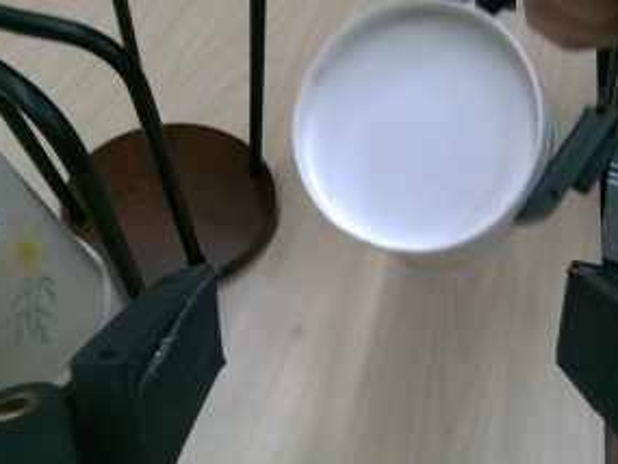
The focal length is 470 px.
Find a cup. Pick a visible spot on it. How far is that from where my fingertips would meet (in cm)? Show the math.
Where the fingertips would meet: at (385, 291), depth ≈ 11.4 cm
Cup: at (426, 129), depth ≈ 10.0 cm
Ahead = object depth − fingertip depth = 10.0 − 11.4 = -1.4 cm
Right of the fingertips ≈ 0.8 cm
Down from the fingertips ≈ -3.5 cm
Distance = √(ahead² + right² + down²) = √((-1.4)² + 0.8² + (-3.5)²) = 3.9 cm
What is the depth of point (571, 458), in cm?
20.6
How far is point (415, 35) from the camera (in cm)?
9.8
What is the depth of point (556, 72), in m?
0.367
